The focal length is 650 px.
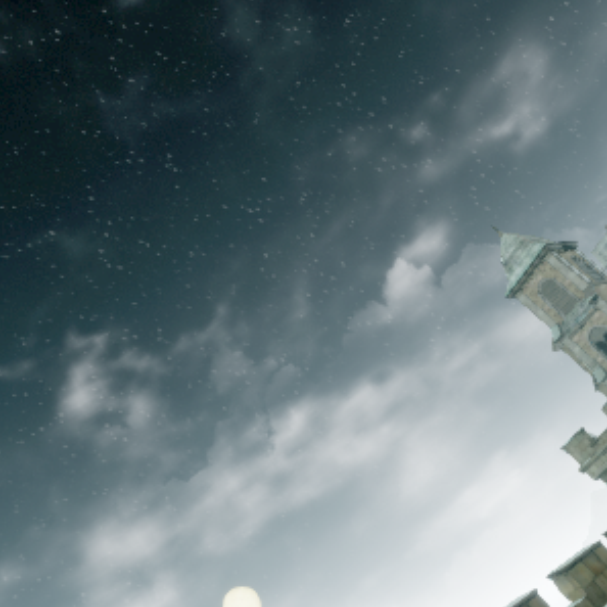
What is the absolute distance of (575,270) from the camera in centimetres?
5567

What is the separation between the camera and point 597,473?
3087cm

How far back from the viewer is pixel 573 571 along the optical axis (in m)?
17.8

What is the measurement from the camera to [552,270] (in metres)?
56.8

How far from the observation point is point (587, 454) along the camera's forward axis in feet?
102

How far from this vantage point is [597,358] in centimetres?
5373

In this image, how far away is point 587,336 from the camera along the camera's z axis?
54161 millimetres
